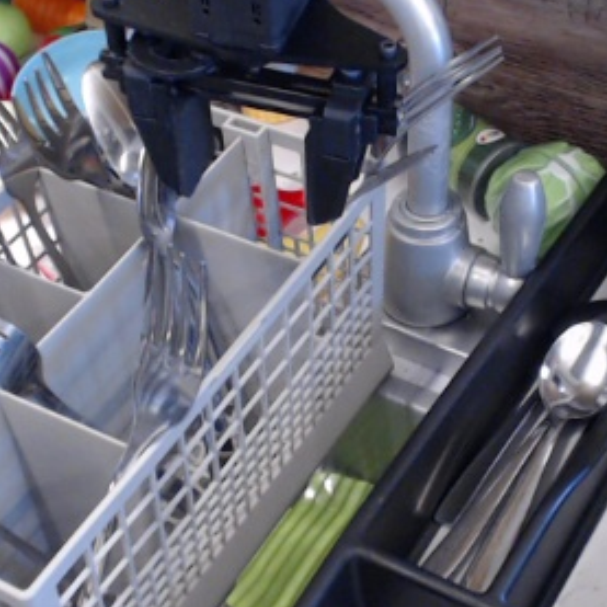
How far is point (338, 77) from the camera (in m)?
0.41
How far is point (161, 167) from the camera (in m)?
0.45
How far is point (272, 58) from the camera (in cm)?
40.4
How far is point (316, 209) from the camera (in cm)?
44.2
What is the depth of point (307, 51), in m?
0.40
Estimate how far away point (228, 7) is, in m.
0.39
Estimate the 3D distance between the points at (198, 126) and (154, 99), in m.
0.03
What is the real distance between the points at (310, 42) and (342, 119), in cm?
2.5
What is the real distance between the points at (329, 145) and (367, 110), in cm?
1.6
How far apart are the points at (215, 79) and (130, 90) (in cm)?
2.8
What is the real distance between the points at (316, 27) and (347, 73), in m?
0.02
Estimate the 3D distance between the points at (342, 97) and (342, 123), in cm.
0.8
